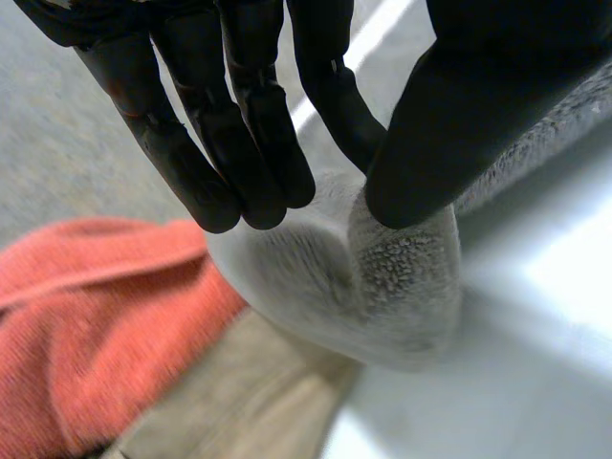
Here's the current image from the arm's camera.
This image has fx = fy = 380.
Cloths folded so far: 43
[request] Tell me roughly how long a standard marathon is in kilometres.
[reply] A standard marathon is about 42.2 kilometres long.
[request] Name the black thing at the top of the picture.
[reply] a robot hand
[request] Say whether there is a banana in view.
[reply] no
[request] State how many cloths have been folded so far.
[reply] 43 cloths
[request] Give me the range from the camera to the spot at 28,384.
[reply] 18.2 cm.
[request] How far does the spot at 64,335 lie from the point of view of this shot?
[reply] 19.2 cm.
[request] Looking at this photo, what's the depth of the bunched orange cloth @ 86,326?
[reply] 19.6 cm.
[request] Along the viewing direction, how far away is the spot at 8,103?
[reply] 47.5 cm.
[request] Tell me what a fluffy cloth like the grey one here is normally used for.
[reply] drying or wiping things
